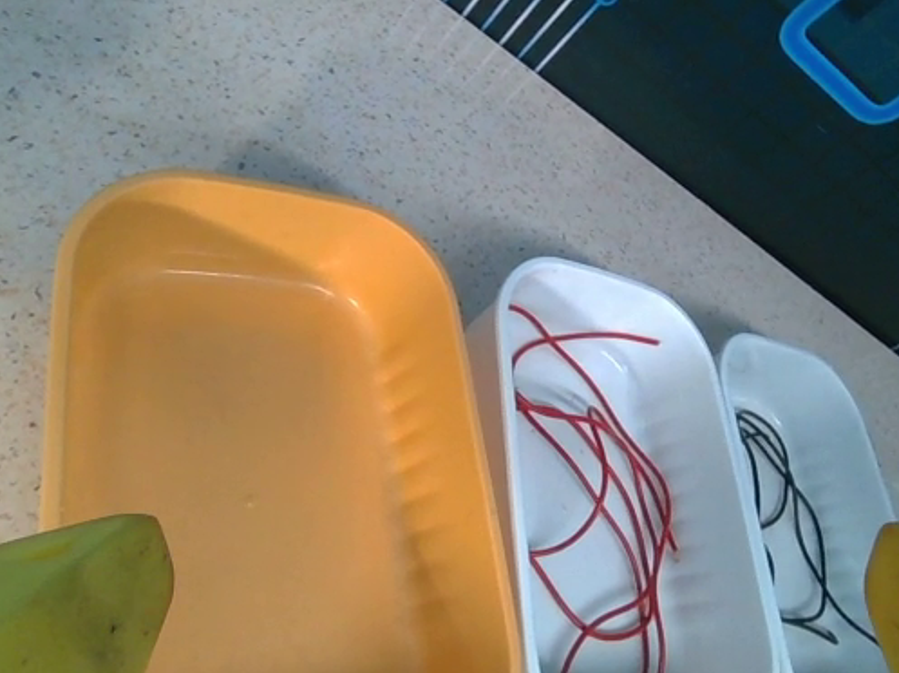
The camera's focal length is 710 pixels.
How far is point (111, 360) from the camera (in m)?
0.290
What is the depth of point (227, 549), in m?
0.287
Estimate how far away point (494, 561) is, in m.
0.287
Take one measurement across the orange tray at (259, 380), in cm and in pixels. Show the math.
Physical size ~ 16.1 cm
Opposite edges: (46, 454), (482, 454)
Apparent size = 482 - 46 = 436 px
